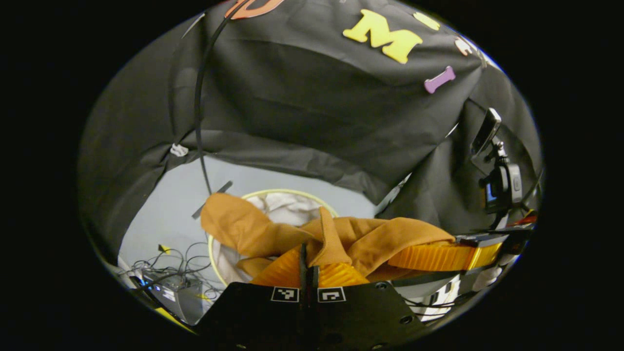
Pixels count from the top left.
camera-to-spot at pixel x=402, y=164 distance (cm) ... 89
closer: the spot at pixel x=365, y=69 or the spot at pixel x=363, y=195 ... spot at pixel x=365, y=69
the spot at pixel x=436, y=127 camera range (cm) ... 66
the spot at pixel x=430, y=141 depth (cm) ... 72
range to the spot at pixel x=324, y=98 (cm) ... 62
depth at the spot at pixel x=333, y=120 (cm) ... 72
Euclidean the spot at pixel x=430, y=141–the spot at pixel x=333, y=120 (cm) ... 59
